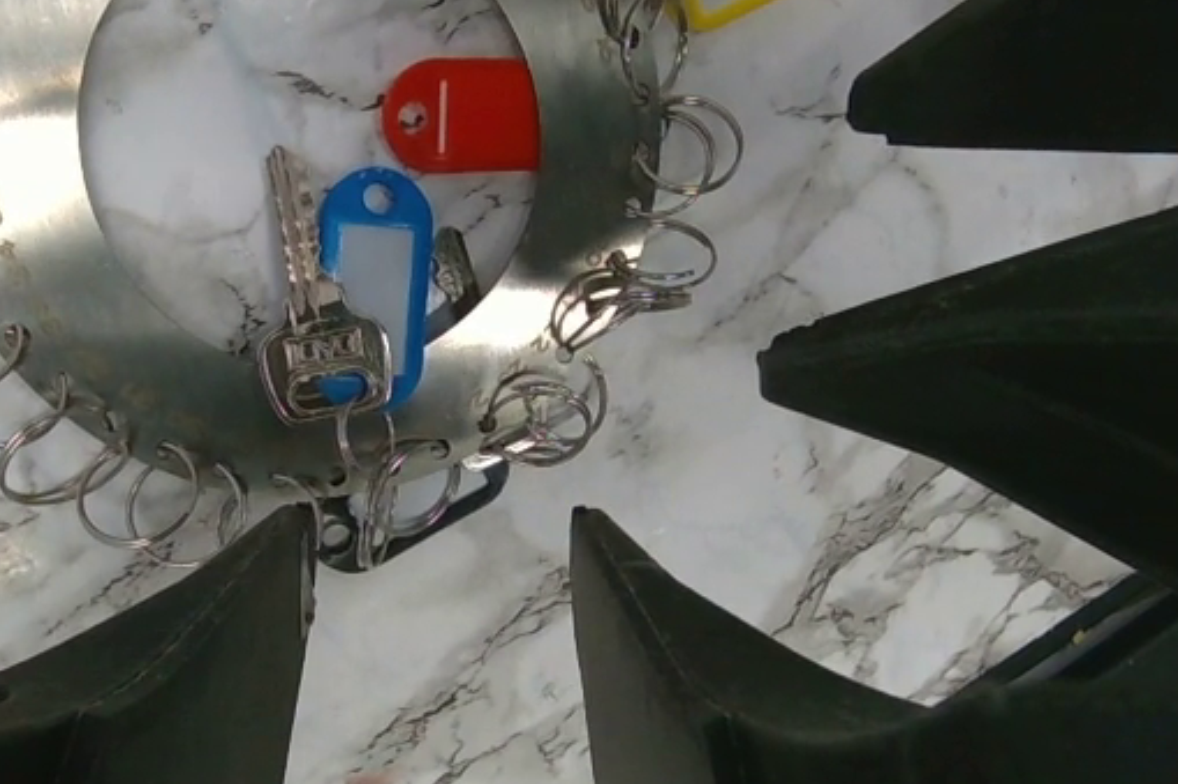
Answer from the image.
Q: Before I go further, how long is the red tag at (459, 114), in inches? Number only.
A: 1.2
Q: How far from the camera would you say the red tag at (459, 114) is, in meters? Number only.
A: 0.178
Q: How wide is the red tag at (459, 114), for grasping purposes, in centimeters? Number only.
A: 2.1
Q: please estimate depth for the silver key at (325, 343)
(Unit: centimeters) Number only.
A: 18.0
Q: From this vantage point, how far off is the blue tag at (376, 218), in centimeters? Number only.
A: 18.0
